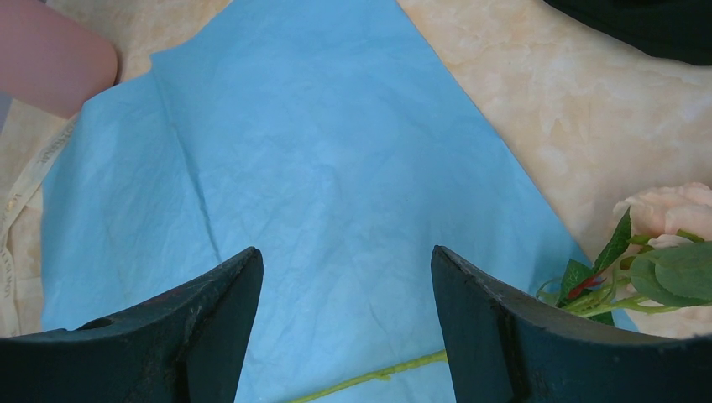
Q: For my depth test, please say which of the spot at pixel (261,41) and the spot at pixel (400,20) is the farther object. Reply in plain English.
A: Depth comparison of the spot at pixel (261,41) and the spot at pixel (400,20): the farther is the spot at pixel (261,41).
Q: Need depth of the spot at pixel (507,75) from the camera. Reply in plain English.
A: Relative to the camera, the spot at pixel (507,75) sits at a depth of 27.9 cm.
Q: Range to the spot at pixel (651,81)? Reply in plain English.
A: The camera is separated from the spot at pixel (651,81) by 24.0 cm.
Q: Distance from camera to the spot at pixel (23,73) minus distance to the spot at pixel (432,389): what is it? Reply in plain English.
A: Seen from the camera, the spot at pixel (23,73) lies further off than the spot at pixel (432,389) by about 16.3 cm.
Q: Give me the direct distance from the spot at pixel (507,75) to the spot at pixel (400,20). Reply in plain English.
A: Straight-line distance, the spot at pixel (507,75) to the spot at pixel (400,20): 11.4 cm.
